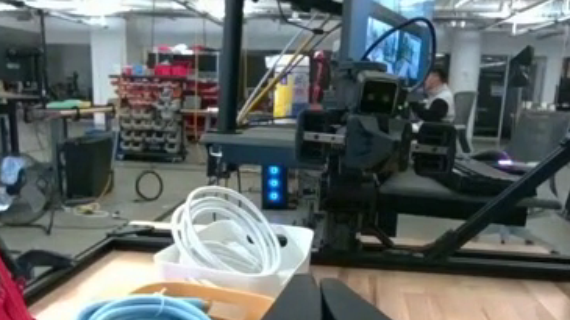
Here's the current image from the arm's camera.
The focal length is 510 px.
1. From the camera, how far is the point at (522, 292) (cm)? Answer in JSON.
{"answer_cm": 50.4}
2. From the camera, how far is the point at (169, 314) (cm)? Answer in JSON.
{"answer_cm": 32.9}
3. From the camera, how far is the point at (125, 30) (cm)? Answer in JSON.
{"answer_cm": 382.4}
4. From the camera, how far is the point at (147, 316) (cm)? Answer in JSON.
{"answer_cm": 32.4}
